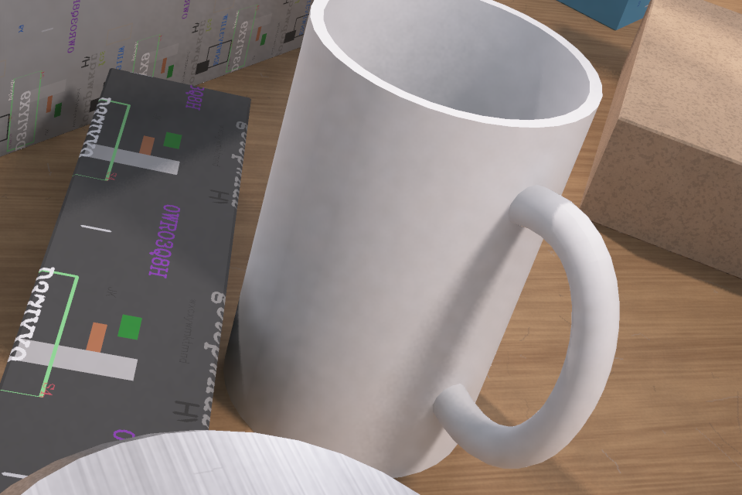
[request] Say how far the mug @ column 420, row 236 is from the spot at column 601, row 197. Roughly is fine.
[reply] 189 mm
[request] For this image, determine the depth of the mug @ column 420, row 236. Roughly is fine.
[reply] 261 mm
[request] I need the actual distance from the spot at column 151, row 289 to the spot at column 210, row 215, not the on-screen one. Roughly is fine.
[reply] 38 mm
[request] How far is the spot at column 67, row 267 from me, looking through this camera? Roughly is fine.
[reply] 287 mm
[request] Check: the spot at column 591, row 367 nearer than 400 mm to camera? Yes or no?
[reply] yes
